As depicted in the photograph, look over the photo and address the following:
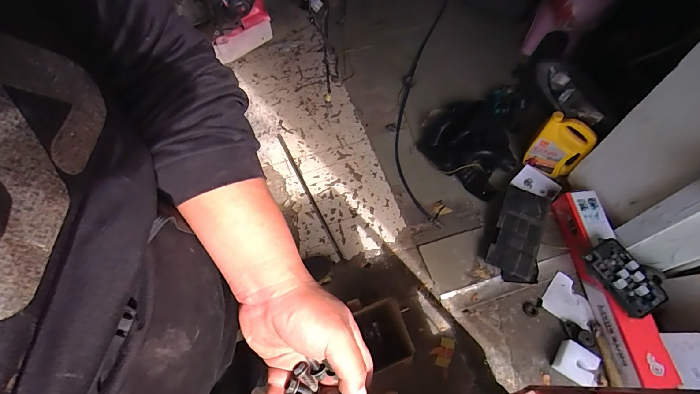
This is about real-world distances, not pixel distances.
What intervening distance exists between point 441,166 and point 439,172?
3.1 cm

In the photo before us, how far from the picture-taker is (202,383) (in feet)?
0.976

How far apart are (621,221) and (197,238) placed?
4.945 ft

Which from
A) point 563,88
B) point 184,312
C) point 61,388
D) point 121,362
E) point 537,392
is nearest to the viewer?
point 61,388

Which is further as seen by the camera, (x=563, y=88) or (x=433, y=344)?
(x=563, y=88)

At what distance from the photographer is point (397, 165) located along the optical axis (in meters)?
1.556

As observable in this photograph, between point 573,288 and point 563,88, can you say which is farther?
point 563,88

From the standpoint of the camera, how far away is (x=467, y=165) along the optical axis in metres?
1.465

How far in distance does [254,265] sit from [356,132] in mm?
1423

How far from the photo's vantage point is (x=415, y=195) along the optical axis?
4.850 ft

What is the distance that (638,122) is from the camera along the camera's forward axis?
1.129 metres

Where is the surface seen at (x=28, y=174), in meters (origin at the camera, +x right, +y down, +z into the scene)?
(-0.147, -0.010, 0.153)

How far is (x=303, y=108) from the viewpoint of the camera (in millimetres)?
1703

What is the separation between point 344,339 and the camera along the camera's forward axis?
28.1 centimetres

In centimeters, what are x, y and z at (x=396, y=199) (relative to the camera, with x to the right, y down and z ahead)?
(20.6, 1.3, 147.4)

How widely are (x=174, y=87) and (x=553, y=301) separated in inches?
56.11

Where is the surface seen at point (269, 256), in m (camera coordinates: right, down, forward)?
(-0.070, 0.052, 0.295)

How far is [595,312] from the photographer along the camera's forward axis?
48.23 inches

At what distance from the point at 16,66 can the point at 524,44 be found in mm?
2385

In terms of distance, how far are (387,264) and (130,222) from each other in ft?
3.932

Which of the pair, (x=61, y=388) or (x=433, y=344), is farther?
(x=433, y=344)

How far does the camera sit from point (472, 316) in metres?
1.265

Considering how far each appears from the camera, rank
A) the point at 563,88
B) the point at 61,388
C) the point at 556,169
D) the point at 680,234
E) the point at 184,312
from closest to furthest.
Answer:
1. the point at 61,388
2. the point at 184,312
3. the point at 680,234
4. the point at 556,169
5. the point at 563,88
